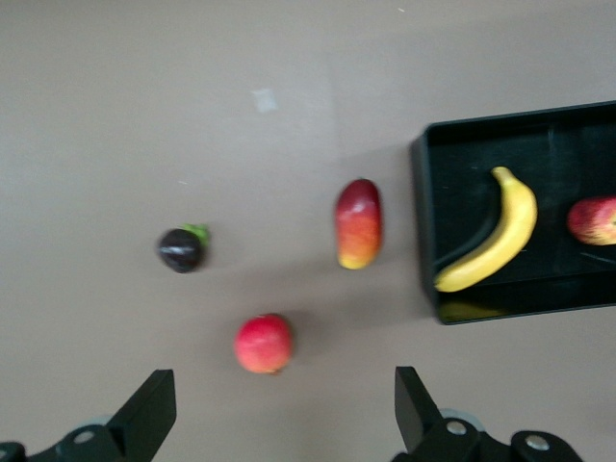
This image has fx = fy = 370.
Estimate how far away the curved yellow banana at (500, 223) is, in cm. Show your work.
Actual size ≈ 16.0 cm
Edge pixels: (468, 287), (522, 182)
Size in the image = sqrt((522 - 468)^2 + (287 - 182)^2) = 118 px
Depth = focal length * actual size / size in the image = 370 * 16.0 / 118 = 50.2 cm
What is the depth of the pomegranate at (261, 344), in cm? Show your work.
Actual size ≈ 8.0 cm
Edge pixels: (234, 344), (293, 344)
Size in the image = 293 - 234 = 59 px
Depth = focal length * actual size / size in the image = 370 * 8.0 / 59 = 50.2 cm
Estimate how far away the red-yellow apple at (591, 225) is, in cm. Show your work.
Actual size ≈ 6.1 cm
Edge pixels: (591, 198), (591, 244)
Size in the image = 244 - 198 = 46 px
Depth = focal length * actual size / size in the image = 370 * 6.1 / 46 = 49.1 cm
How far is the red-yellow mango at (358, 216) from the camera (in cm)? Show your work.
Actual size ≈ 12.0 cm
Edge pixels: (358, 179), (358, 269)
Size in the image = 269 - 179 = 90 px
Depth = focal length * actual size / size in the image = 370 * 12.0 / 90 = 49.3 cm
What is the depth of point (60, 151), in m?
0.52
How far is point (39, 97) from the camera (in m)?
0.51
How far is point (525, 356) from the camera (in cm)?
56.7
